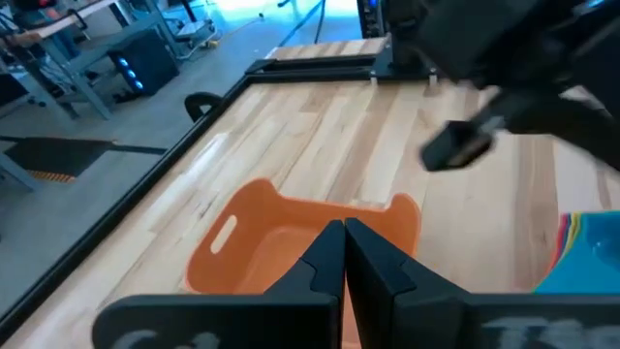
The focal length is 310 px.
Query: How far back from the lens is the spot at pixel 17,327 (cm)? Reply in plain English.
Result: From the viewpoint of this photo, the spot at pixel 17,327 is 41.6 centimetres away.
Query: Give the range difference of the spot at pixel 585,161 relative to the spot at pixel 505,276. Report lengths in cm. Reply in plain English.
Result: Compared with the spot at pixel 505,276, the spot at pixel 585,161 is farther from the lens by 7.5 centimetres.
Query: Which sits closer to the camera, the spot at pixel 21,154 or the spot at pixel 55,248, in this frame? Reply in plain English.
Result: Between the spot at pixel 55,248 and the spot at pixel 21,154, the nearer to the camera turns out to be the spot at pixel 55,248.
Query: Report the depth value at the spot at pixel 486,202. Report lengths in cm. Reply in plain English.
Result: The estimated depth of the spot at pixel 486,202 from the camera is 36.6 centimetres.
